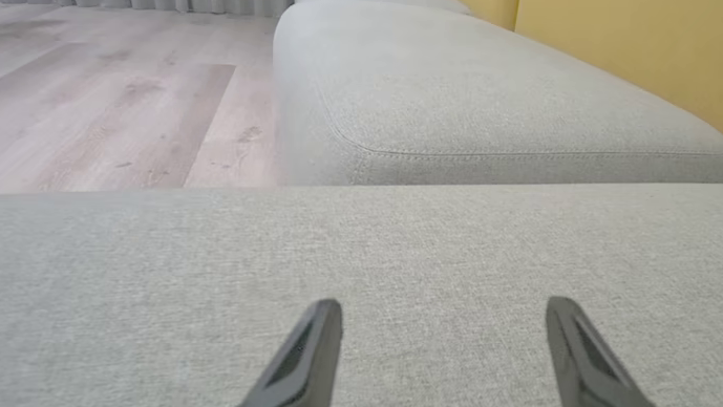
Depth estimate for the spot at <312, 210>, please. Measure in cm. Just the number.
30.1
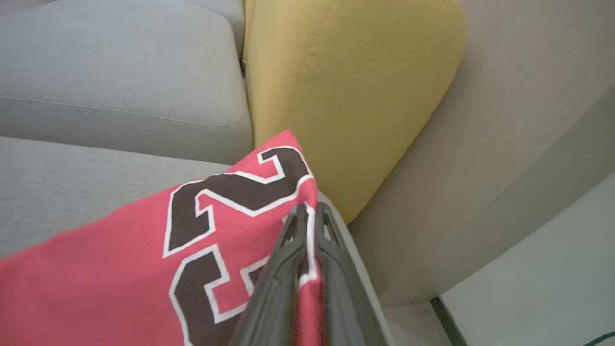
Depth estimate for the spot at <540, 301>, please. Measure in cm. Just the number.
48.1
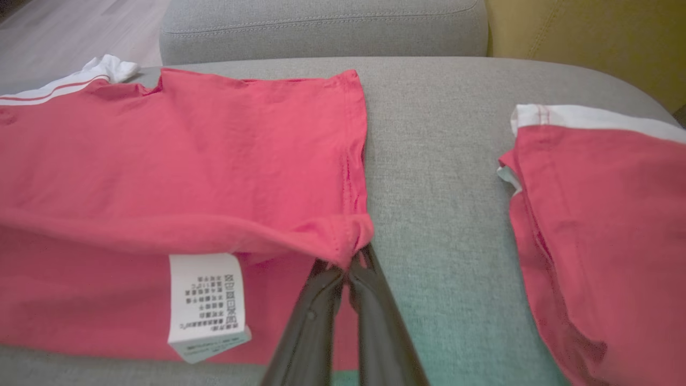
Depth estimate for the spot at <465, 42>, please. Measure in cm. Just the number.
40.0
